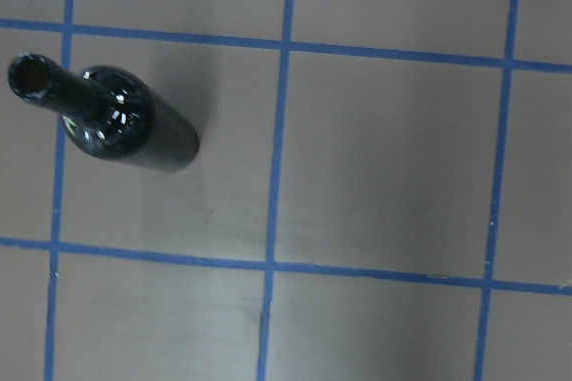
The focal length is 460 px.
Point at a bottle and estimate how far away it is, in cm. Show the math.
Location: (116, 120)
Opposite edges: (74, 142), (132, 75)
Apparent span = sqrt((132 - 74)^2 + (142 - 75)^2) = 89 px
Real span ≈ 6.6 cm
Depth = focal length * real span / apparent span = 460 * 6.6 / 89 = 34.1 cm
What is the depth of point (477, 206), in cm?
50.5
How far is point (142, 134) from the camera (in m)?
0.35
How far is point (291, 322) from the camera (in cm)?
51.5
